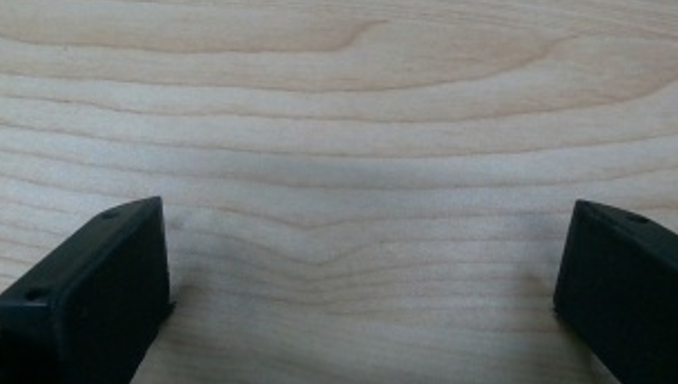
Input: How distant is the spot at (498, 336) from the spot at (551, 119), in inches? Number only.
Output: 2.3
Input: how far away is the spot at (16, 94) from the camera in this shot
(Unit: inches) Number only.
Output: 4.9
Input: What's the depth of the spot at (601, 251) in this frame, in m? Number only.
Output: 0.080
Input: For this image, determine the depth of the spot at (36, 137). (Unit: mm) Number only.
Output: 118
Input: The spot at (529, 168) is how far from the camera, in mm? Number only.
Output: 120
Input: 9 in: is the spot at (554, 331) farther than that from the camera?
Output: no
